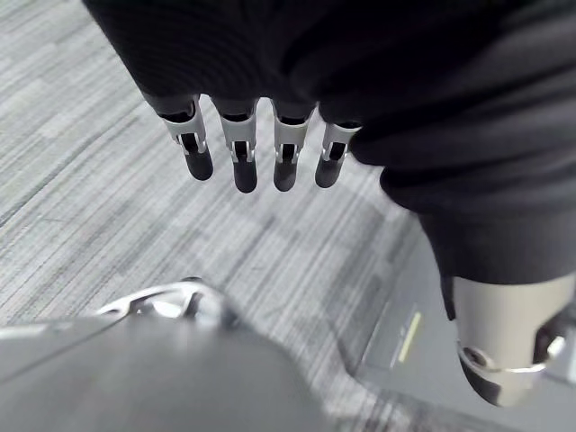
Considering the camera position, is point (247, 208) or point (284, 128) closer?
point (284, 128)

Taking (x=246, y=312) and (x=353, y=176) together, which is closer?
(x=246, y=312)

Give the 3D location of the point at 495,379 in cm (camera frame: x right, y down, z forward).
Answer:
(5.4, 4.1, 7.3)

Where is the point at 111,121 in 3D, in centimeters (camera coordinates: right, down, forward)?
(-42.5, -24.3, 63.5)

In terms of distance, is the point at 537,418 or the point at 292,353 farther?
the point at 292,353

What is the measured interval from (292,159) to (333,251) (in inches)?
19.45

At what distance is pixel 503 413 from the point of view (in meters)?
0.304

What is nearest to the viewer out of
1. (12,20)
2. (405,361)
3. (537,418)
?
(537,418)

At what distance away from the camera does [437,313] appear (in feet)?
1.665

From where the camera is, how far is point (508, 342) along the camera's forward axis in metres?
0.067

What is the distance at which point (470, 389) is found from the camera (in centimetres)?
36.0

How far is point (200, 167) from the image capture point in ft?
0.529

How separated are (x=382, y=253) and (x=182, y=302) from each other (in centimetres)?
45.9

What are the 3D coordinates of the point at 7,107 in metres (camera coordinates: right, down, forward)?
(-0.634, -0.262, 0.595)

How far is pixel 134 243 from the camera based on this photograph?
1.828 ft

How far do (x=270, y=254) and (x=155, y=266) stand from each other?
23.4 cm

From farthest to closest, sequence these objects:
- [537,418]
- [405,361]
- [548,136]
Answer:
[405,361] → [537,418] → [548,136]

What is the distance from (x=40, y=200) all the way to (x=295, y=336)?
0.581 metres

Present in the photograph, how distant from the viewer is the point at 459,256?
0.062 m

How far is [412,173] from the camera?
6.3 centimetres

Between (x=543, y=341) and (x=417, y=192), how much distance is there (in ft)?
0.153

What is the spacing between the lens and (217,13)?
0.051 m

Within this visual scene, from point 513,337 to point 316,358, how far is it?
53.5cm
